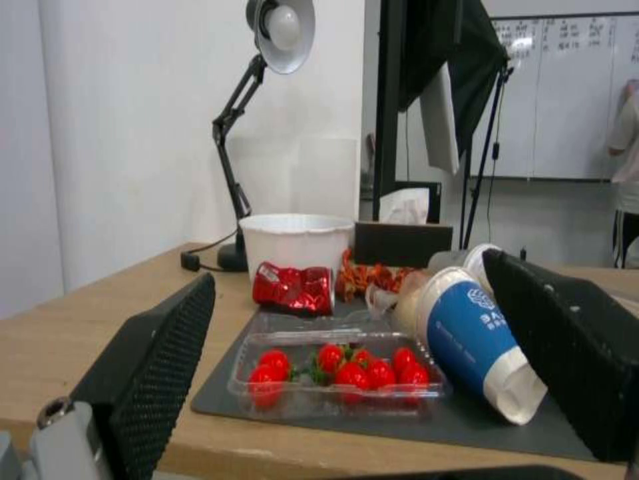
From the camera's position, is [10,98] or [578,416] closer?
[578,416]

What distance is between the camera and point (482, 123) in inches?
94.00

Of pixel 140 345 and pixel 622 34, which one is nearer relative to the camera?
pixel 140 345

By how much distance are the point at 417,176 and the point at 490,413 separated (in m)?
2.549

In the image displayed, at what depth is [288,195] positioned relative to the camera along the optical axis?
0.868 meters

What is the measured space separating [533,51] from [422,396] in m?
2.715

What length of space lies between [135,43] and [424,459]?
0.994 m

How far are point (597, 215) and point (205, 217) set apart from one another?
315.1cm

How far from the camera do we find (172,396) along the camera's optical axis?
0.086 metres

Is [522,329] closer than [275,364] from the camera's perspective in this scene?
Yes

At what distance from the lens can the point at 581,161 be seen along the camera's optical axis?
232.0 centimetres

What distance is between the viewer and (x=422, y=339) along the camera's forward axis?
1.157 ft

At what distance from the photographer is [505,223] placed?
277.4 cm

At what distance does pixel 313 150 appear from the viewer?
2.633ft

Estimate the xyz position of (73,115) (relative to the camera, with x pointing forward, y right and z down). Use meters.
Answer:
(0.906, -0.702, -0.281)

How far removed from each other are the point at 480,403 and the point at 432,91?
121.3 centimetres

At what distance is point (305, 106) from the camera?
832mm

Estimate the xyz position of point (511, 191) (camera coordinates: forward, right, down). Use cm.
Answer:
(273.0, 161.2, -35.4)

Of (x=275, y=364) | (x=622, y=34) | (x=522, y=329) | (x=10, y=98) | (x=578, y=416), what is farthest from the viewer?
(x=622, y=34)

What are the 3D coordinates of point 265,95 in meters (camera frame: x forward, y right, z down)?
(0.838, -0.144, -0.296)

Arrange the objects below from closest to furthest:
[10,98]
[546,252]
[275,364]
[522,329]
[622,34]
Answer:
[522,329], [275,364], [10,98], [622,34], [546,252]

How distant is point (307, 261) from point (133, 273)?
0.380 m

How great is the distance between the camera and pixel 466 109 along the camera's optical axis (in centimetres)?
128.6
